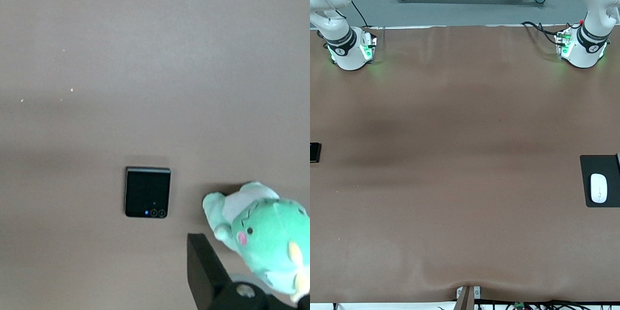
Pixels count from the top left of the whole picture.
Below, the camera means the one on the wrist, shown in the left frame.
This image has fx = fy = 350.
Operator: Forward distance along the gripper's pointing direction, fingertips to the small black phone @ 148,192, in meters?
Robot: About 0.397 m.
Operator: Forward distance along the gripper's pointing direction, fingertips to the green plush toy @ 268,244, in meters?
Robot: About 0.229 m.
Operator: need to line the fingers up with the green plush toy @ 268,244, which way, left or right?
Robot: Confirmed: right.
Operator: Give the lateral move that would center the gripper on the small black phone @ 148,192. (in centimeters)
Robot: Probably 8.1 cm to the right.
